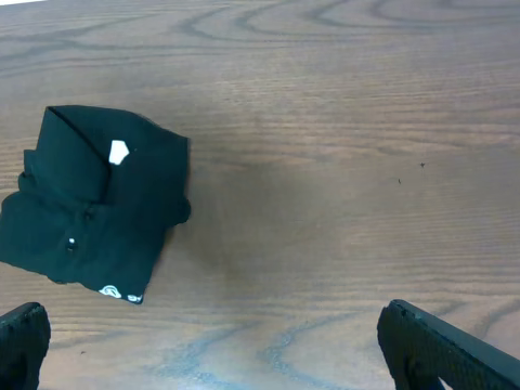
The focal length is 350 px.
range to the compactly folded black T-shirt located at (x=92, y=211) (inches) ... 14.6
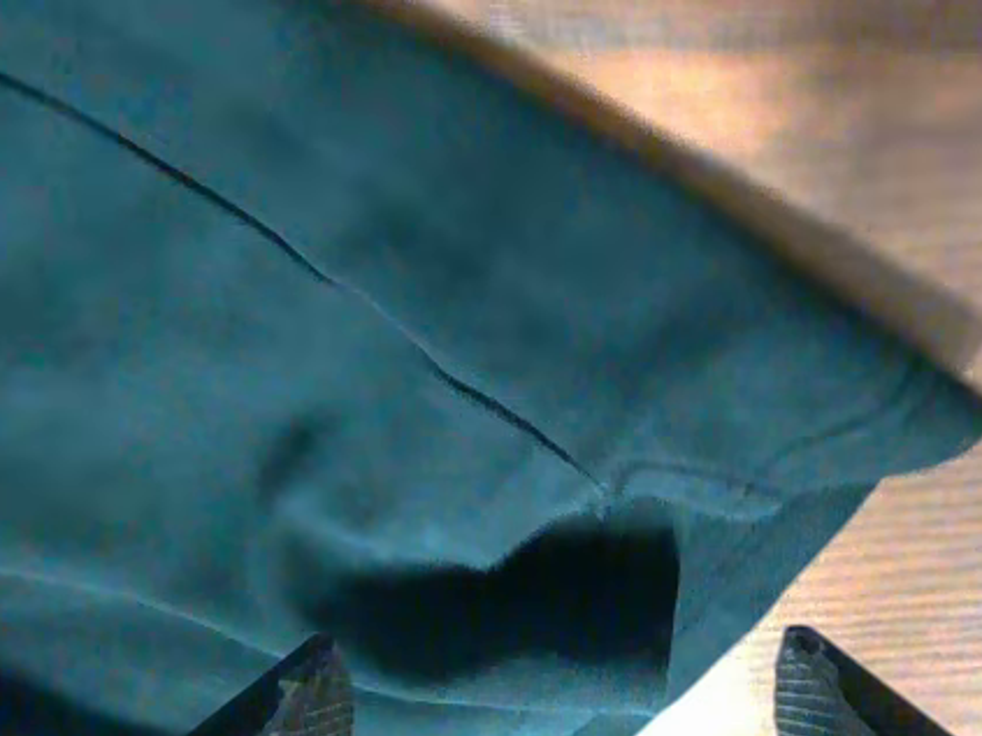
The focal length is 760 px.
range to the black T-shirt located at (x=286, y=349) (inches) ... 6.1
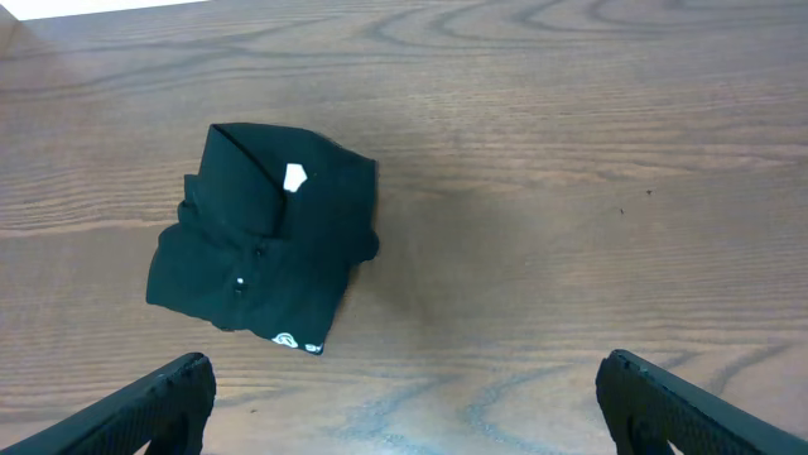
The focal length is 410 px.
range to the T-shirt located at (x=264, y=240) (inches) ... 14.8
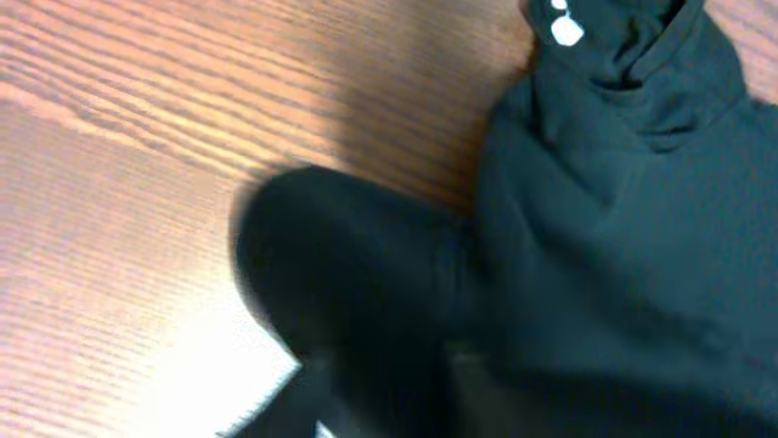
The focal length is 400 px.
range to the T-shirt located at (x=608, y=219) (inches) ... 9.5
